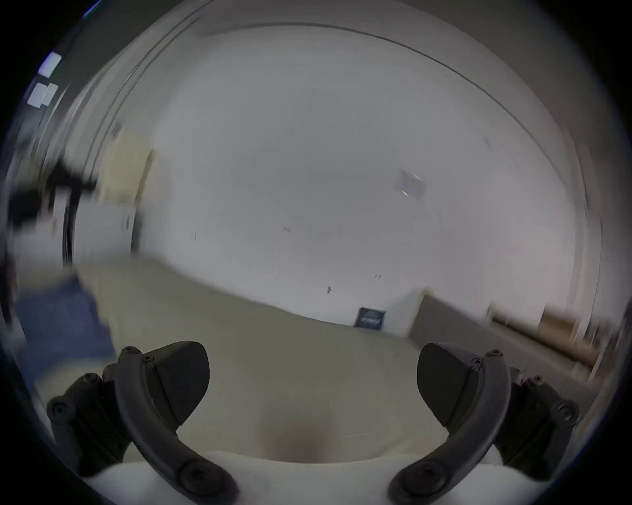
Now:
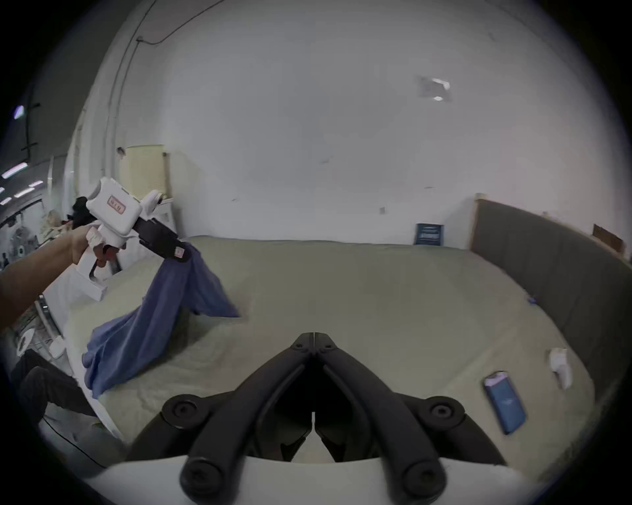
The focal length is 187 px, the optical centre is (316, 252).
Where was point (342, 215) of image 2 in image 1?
[291, 285]
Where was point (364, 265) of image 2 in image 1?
[298, 342]
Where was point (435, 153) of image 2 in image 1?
[393, 246]
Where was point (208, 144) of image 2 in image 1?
[190, 171]
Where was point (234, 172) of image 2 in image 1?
[204, 209]
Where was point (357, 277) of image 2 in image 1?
[288, 354]
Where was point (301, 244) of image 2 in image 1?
[245, 303]
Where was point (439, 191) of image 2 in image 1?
[388, 282]
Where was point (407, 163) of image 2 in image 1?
[364, 250]
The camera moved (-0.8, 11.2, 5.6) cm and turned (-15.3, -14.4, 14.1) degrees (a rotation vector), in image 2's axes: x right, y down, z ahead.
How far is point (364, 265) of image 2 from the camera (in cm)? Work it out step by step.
In image 1: (298, 342)
Lens distortion: too large to triangulate
Depth ≈ 75.9 cm
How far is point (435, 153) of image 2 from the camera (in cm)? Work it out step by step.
In image 1: (393, 246)
Lens distortion: too large to triangulate
Depth ≈ 83.0 cm
